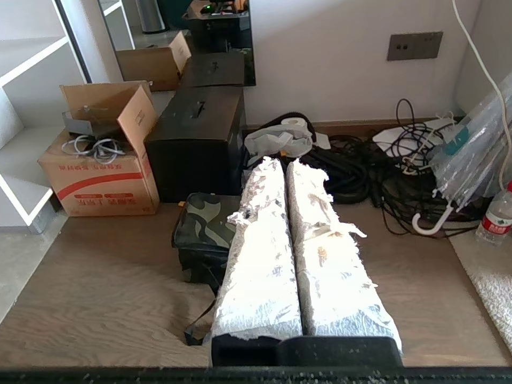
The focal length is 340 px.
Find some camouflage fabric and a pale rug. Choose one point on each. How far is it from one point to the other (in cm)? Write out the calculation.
Camouflage fabric: at (204, 231), depth ≈ 83.8 cm
Pale rug: at (510, 270), depth ≈ 88.9 cm
Difference in the image plane ≈ 80.1 cm
Depth difference = 88.9 − 83.8 = 5.1 cm
Total distance = √(difference in the image plane² + depth difference²) = √(80.1² + 5.1²) = 80.3 cm
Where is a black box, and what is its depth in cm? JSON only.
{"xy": [194, 140], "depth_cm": 100.8}
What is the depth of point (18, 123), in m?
1.408
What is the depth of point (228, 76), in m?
1.338
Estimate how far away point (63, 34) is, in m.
1.186
